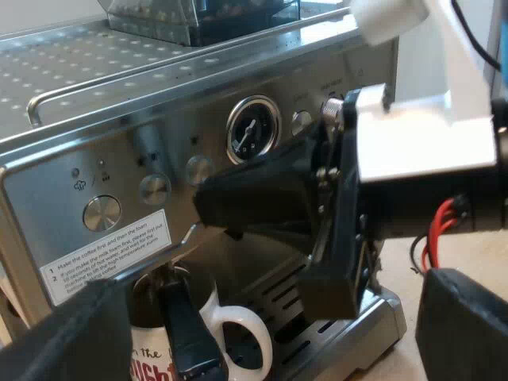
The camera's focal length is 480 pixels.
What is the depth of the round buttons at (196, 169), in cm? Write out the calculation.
Actual span ≈ 1.7 cm
Edges: (186, 177), (210, 160)
Span in the image = √((210 - 186)² + (177 - 160)²) = 29 px
Depth = focal length × actual span / span in the image = 480 × 1.7 / 29 = 28.1 cm
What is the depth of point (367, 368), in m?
0.479
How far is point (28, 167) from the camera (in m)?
0.209
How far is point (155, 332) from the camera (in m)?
0.340
